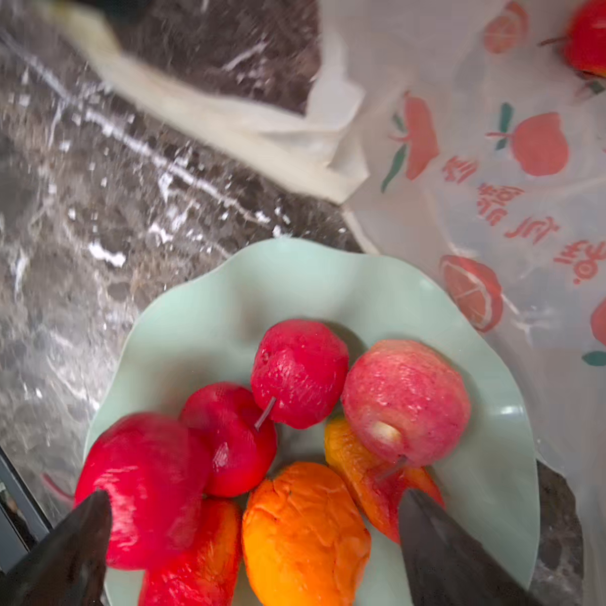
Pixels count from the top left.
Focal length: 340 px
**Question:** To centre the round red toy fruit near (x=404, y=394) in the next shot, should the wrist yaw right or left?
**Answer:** right

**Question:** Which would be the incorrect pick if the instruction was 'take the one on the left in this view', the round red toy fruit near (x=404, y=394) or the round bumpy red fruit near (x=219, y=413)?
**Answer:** the round red toy fruit

